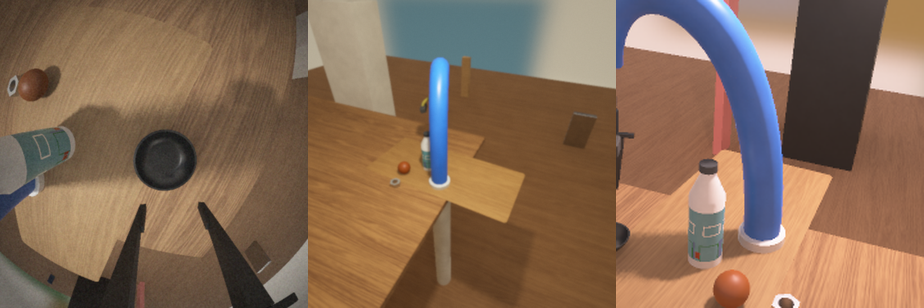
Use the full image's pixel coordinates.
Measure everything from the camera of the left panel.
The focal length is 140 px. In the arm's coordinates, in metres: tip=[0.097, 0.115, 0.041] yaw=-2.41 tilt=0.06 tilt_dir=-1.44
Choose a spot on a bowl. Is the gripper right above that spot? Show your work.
Bowl: pixel (165, 159)
Spot straight below the gripper: (163, 166)
Offset right in the picture ≈ 0.002 m
Offset up in the picture ≈ 0.011 m
Picture right, in the arm's axes = (cos(yaw), sin(yaw)) = (cos(-2.41), sin(-2.41)) = (-0.744, -0.668)
Picture up, in the arm's axes = (-sin(yaw), cos(yaw)) = (0.668, -0.744)
Move = offset right * picture right + offset up * picture up = 0.002 * (-0.744, -0.668) + 0.011 * (0.668, -0.744) = (0.006, -0.010) m
Target = tip + move = (0.097, 0.115) + (0.006, -0.010) = (0.103, 0.105) m
Length of the move = sqrt(0.006^2 + (-0.010)^2) = 0.012 m
Lined up (within 0.02 m)? 0.012 < 0.02, so yes
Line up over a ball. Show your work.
Ball: pixel (32, 85)
Spot straight below the gripper: (163, 166)
Offset right in the picture ≈ -0.197 m
Offset up in the picture ≈ 0.143 m
Picture right, in the arm's axes = (cos(yaw), sin(yaw)) = (cos(-2.41), sin(-2.41)) = (-0.744, -0.668)
Picture up, in the arm's axes = (-sin(yaw), cos(yaw)) = (0.668, -0.744)
Move = offset right * picture right + offset up * picture up = -0.197 * (-0.744, -0.668) + 0.143 * (0.668, -0.744) = (0.242, 0.025) m
Target = tip + move = (0.097, 0.115) + (0.242, 0.025) = (0.339, 0.140) m
Length of the move = sqrt(0.242^2 + 0.025^2) = 0.243 m
Lined up before moving (within 0.02 m)? 0.243 >= 0.02, so no
